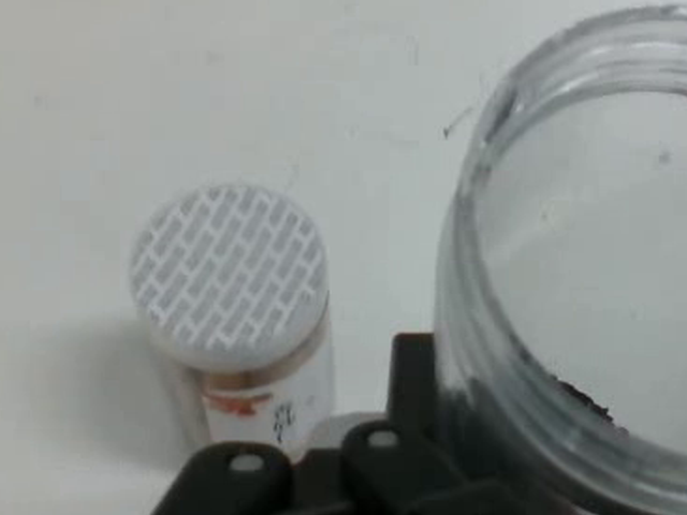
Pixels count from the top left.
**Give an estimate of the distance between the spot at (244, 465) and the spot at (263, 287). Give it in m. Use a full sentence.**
Measured point to point, the spot at (244, 465) and the spot at (263, 287) are 0.228 m apart.

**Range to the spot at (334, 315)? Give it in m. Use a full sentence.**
From where the picture was taken, the spot at (334, 315) is about 0.498 m away.

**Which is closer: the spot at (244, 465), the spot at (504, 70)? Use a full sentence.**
Depth-wise, of the spot at (244, 465) and the spot at (504, 70), the nearer is the spot at (244, 465).

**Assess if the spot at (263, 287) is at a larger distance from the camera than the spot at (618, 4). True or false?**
false

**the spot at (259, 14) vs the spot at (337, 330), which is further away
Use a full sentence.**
Seen from the camera, of the spot at (259, 14) and the spot at (337, 330) the further one is the spot at (259, 14).

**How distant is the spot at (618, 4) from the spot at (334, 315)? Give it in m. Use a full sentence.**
A string stretched from the spot at (334, 315) to the spot at (618, 4) would measure 0.239 m.

